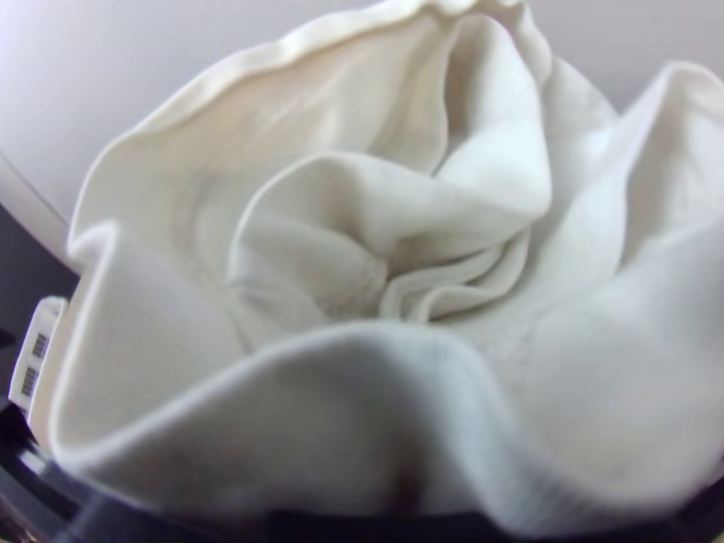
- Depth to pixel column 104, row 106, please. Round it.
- approximately 42 cm
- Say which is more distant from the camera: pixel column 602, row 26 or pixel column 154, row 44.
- pixel column 154, row 44
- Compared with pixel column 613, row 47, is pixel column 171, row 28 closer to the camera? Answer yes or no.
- no
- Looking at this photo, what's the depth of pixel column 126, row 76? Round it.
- approximately 37 cm
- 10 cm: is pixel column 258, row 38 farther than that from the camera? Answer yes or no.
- yes
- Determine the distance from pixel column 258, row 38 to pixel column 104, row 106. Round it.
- approximately 34 cm
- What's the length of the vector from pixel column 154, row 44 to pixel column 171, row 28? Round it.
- approximately 4 cm
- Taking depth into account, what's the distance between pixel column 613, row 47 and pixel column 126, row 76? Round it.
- approximately 67 cm
